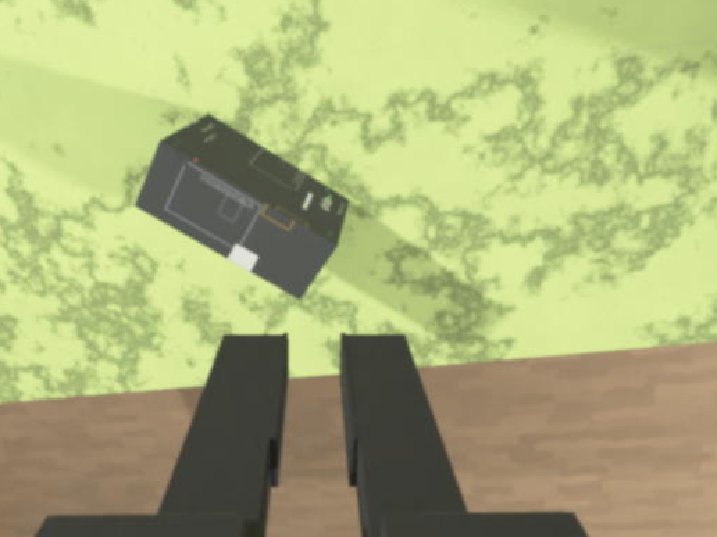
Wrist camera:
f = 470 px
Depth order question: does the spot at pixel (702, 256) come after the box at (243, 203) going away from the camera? Yes
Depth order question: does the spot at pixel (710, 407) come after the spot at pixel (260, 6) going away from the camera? Yes
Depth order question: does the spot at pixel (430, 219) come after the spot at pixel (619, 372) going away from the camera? No
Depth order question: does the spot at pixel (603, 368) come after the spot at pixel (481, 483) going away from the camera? No
